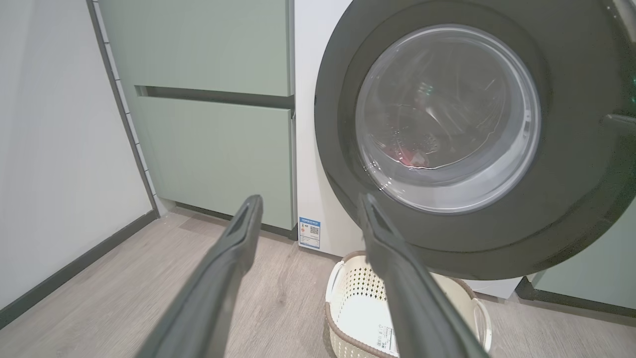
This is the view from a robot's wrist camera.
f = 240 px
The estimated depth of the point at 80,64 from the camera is 64 cm.
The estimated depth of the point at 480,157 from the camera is 51 cm.
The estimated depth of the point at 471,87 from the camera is 46 cm.
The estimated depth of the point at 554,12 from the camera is 34 cm.
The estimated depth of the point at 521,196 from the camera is 44 cm.
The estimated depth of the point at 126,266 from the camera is 78 cm.
